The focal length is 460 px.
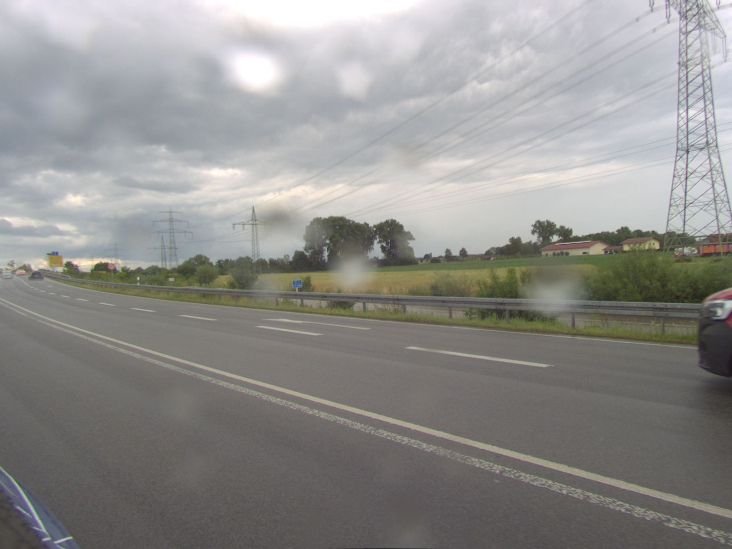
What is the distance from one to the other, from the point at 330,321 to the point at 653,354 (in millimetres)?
9560

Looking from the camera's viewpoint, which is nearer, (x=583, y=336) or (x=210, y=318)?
(x=583, y=336)

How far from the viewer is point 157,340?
11049 millimetres

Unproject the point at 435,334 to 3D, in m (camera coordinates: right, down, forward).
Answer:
(1.75, 1.46, 11.46)

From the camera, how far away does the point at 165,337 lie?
37.9 ft

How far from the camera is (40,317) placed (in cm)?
1874

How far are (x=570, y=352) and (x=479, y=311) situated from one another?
750 centimetres

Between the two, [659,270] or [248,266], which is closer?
[659,270]

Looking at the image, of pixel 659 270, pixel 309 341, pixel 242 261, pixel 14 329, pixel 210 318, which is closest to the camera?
pixel 309 341

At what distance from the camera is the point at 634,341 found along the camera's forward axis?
32.8ft

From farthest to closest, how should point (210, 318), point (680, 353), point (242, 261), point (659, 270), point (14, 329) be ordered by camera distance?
point (242, 261) → point (659, 270) → point (210, 318) → point (14, 329) → point (680, 353)

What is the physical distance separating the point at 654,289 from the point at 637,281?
1.31 meters

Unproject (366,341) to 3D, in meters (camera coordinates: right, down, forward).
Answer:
(0.01, 1.46, 10.24)

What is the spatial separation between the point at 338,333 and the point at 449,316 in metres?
4.13

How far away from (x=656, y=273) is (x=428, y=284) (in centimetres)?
2227

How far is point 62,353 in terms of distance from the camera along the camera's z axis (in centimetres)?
943

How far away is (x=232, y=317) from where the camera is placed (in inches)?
669

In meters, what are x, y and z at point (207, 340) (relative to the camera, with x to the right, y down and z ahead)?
(-3.69, 1.49, 10.85)

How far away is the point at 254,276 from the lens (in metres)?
34.3

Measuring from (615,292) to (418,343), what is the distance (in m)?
22.4

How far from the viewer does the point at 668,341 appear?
9.48 m

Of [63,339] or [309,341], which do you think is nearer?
[309,341]

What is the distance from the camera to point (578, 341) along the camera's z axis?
31.5 ft
